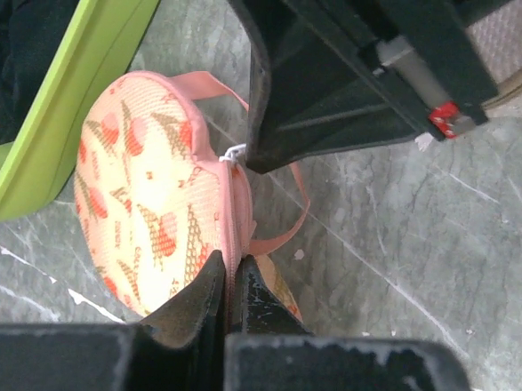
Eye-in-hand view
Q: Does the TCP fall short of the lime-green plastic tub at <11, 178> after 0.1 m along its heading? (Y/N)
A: Y.
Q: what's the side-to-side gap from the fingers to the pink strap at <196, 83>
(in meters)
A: Left: 0.040 m.
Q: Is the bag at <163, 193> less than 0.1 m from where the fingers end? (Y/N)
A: Y.
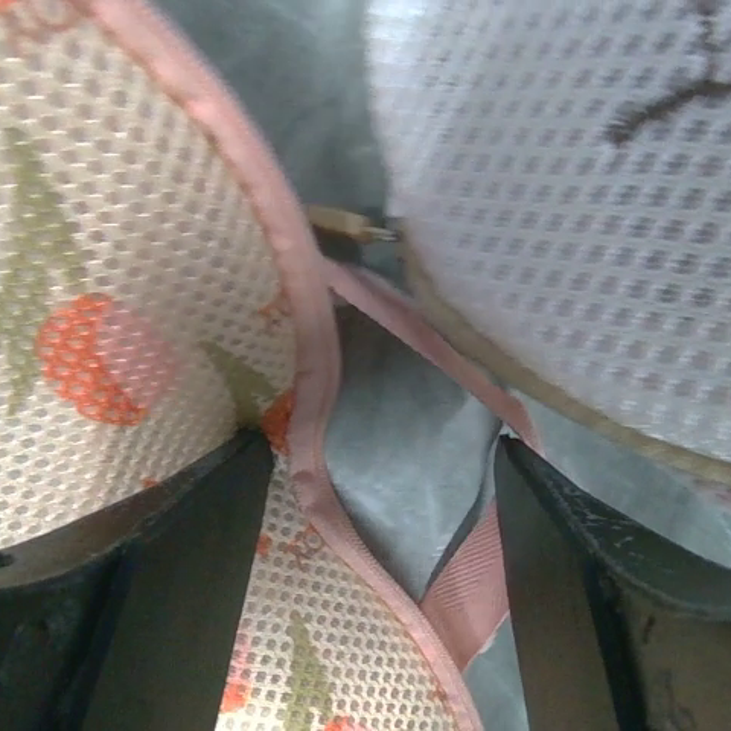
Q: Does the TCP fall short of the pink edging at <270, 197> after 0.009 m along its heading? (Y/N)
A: Y.
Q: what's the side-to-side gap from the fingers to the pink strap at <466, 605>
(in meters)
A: Right: 0.024 m.
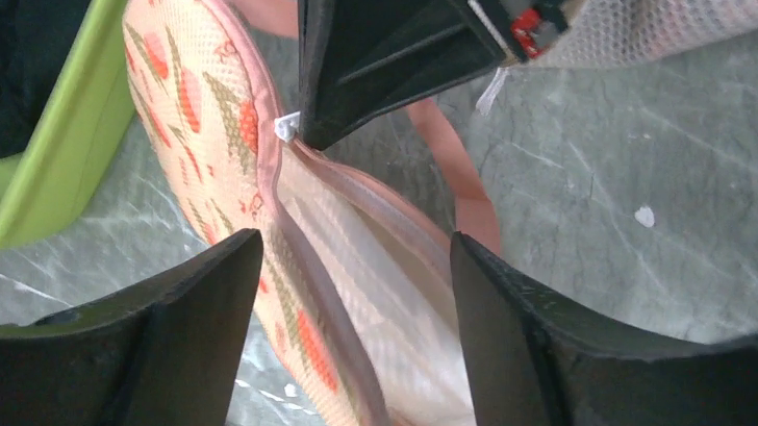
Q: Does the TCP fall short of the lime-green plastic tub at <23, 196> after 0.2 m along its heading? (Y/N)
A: N.
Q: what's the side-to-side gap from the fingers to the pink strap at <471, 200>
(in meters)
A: Right: 0.063 m.
